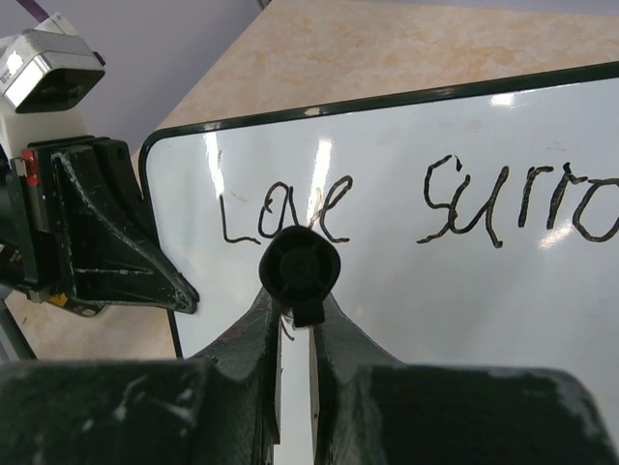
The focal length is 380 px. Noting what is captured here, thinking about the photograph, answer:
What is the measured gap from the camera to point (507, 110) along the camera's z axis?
15.4cm

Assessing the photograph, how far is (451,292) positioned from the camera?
0.18m

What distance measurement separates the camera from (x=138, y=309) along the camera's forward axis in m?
0.46

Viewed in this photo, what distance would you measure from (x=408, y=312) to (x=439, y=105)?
0.327 feet

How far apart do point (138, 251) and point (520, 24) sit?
1.655 ft

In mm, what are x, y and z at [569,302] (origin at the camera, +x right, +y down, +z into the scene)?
(112, 29, 162)

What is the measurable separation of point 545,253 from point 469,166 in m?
0.05

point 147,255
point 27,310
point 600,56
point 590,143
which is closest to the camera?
point 590,143

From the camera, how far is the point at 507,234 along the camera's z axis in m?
0.17

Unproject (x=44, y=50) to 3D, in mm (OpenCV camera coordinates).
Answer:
(-140, -97, 197)

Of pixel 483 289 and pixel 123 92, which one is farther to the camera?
pixel 123 92

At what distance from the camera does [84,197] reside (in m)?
0.22

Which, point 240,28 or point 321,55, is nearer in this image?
point 321,55

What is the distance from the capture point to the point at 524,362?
174 mm

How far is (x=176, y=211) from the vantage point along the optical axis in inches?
9.34

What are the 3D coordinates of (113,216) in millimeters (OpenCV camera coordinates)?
(-122, -12, 235)

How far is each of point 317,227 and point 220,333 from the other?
10.4 centimetres

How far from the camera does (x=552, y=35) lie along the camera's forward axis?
434 mm

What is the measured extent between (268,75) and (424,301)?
20.46 inches

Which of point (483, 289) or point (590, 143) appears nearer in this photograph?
point (590, 143)

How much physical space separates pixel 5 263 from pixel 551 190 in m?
0.31

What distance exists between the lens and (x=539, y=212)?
0.518ft

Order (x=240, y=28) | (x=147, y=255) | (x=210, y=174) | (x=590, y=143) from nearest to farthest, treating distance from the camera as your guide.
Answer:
1. (x=590, y=143)
2. (x=210, y=174)
3. (x=147, y=255)
4. (x=240, y=28)
